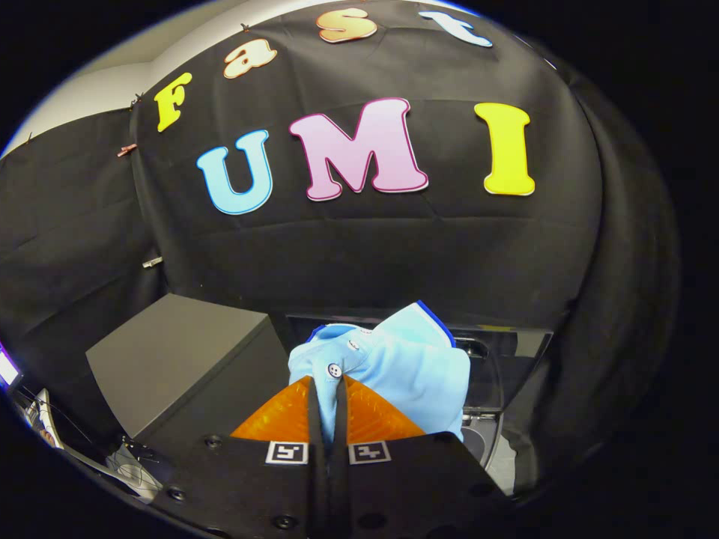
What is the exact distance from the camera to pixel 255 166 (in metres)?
0.732

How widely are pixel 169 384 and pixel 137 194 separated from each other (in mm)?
1214

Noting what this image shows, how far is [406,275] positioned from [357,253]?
190 mm

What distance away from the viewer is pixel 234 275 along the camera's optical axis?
0.999 m

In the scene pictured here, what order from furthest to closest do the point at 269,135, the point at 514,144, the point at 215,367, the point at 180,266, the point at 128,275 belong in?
the point at 180,266 → the point at 128,275 → the point at 269,135 → the point at 514,144 → the point at 215,367

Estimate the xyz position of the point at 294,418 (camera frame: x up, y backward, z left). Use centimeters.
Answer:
(-7.5, -8.5, 2.6)

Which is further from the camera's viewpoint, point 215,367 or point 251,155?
point 251,155

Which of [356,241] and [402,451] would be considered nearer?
[402,451]

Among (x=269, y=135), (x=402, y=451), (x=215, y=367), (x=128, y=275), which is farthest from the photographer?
(x=128, y=275)

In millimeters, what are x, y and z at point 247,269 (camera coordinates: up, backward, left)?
(5, -968, 473)

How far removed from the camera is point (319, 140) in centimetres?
65.9

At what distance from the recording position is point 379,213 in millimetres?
753

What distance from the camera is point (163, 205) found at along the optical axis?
876 mm

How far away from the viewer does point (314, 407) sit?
9.6 centimetres

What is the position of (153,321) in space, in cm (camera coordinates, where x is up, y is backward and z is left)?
(-12.0, -36.4, 42.0)

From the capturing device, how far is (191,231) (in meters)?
0.923

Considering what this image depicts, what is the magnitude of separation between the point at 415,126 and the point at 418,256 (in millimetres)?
477

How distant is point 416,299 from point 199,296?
1091 mm

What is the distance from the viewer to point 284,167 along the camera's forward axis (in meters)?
0.722

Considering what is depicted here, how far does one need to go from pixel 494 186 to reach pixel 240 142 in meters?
0.860

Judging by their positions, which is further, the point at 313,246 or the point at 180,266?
the point at 180,266

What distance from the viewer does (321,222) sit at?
80.4 cm

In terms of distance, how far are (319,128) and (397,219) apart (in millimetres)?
414
